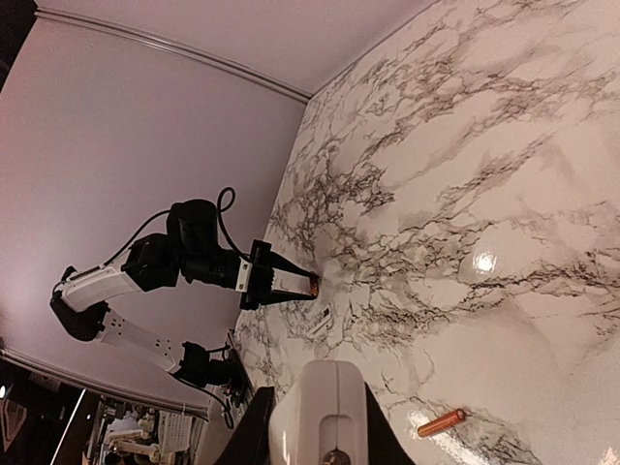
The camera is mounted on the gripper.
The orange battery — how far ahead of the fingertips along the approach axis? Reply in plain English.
0.054 m more.
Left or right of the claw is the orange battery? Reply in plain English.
Right!
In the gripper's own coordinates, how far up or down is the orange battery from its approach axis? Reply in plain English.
Go 0.119 m down.
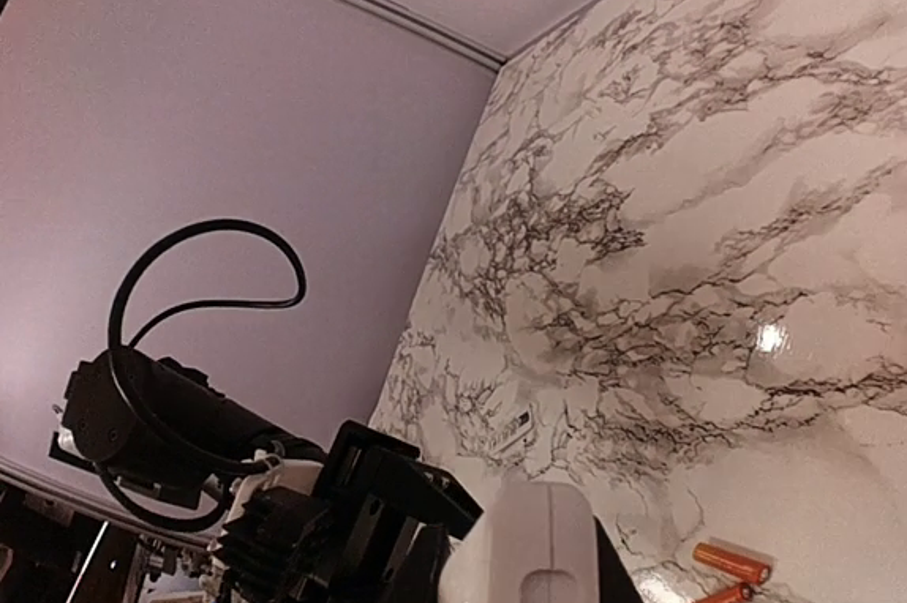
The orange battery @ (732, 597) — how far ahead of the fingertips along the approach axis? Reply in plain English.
0.053 m more.
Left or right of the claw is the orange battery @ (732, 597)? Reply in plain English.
Right!
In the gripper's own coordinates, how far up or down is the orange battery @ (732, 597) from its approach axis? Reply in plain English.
Go 0.138 m down.
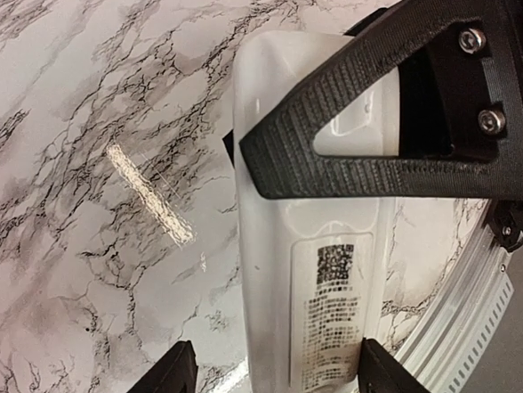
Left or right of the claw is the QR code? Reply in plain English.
Right!
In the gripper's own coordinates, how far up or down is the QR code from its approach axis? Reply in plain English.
Go 0.040 m up.
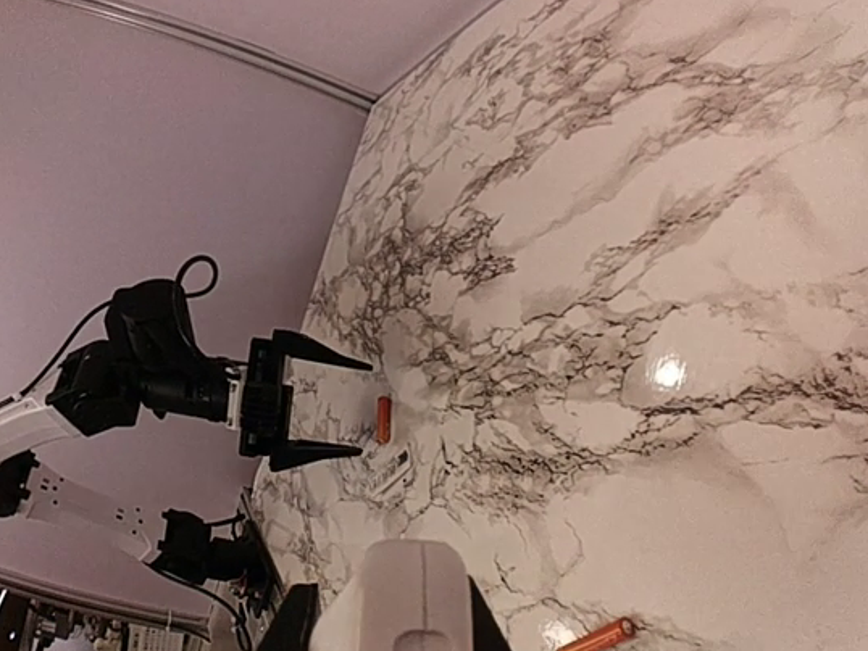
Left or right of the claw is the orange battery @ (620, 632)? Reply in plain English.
Right!
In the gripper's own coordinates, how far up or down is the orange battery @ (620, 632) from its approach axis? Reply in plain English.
Go 0.117 m down.
